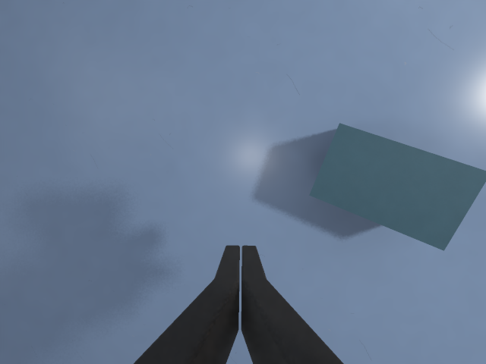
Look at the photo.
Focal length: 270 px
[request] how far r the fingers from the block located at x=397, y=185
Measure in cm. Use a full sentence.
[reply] The block located at x=397, y=185 lies roughly 10.8 centimeters from the fingertips.
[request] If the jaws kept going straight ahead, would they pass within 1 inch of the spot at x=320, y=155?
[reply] no
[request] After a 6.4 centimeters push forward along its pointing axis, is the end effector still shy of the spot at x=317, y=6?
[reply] yes
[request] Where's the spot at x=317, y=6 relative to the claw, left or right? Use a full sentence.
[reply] With the gripper as reference, the spot at x=317, y=6 sits to the right.
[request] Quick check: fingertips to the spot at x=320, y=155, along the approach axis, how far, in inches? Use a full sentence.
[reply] The forward distance from the fingertips along the gripper's pointing direction to the spot at x=320, y=155 is 5.6 inches.
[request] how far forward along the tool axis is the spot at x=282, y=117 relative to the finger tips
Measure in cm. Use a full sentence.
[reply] The fingertips would draw level with the spot at x=282, y=117 after a forward move of 15.5 centimeters.
